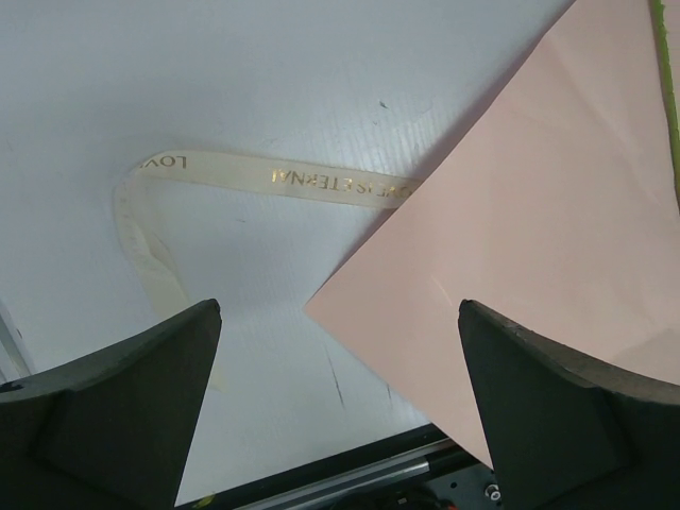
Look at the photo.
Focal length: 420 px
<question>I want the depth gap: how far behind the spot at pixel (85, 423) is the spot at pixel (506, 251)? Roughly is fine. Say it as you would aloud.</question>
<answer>Twenty-six centimetres.</answer>
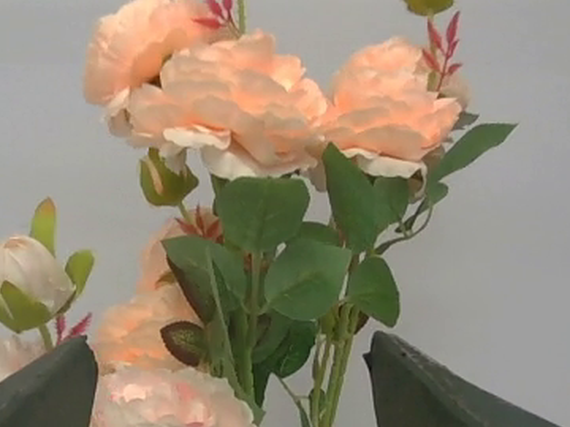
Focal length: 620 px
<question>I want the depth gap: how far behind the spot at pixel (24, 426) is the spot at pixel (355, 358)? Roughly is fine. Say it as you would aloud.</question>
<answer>Fifty centimetres.</answer>
